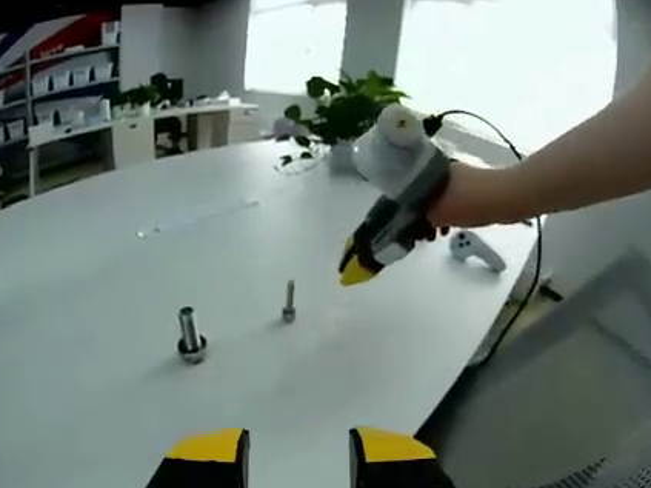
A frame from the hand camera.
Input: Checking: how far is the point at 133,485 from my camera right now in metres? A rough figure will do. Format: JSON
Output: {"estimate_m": 0.2}
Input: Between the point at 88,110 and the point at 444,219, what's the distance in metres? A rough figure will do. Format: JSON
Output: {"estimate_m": 3.7}
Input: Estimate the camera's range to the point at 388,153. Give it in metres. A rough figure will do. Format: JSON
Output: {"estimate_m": 0.3}
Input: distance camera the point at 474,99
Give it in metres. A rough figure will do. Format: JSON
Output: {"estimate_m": 2.4}
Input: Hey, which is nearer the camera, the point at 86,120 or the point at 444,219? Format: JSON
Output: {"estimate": "point at 444,219"}
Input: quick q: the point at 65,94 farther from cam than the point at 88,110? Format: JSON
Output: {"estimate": true}
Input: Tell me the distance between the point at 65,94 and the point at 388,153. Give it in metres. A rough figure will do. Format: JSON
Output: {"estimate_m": 5.8}
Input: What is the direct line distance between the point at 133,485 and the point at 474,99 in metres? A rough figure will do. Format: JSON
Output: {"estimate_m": 3.0}
